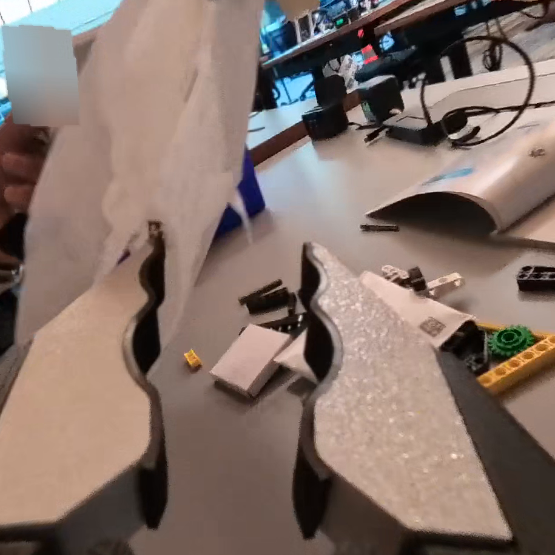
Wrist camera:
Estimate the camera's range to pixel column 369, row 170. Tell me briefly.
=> From where the picture was taken, pixel column 369, row 170 is about 634 mm away.
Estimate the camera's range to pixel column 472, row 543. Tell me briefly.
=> From where the picture was taken, pixel column 472, row 543 is about 64 mm away.
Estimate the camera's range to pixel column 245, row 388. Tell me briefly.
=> From where the picture was taken, pixel column 245, row 388 is about 314 mm away.
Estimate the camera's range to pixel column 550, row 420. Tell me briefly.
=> From where the picture was taken, pixel column 550, row 420 is about 224 mm away.
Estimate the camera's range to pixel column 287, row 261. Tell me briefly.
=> From where the picture was taken, pixel column 287, row 261 is about 491 mm away.
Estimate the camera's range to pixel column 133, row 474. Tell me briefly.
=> From where the picture was taken, pixel column 133, row 474 is about 67 mm away.
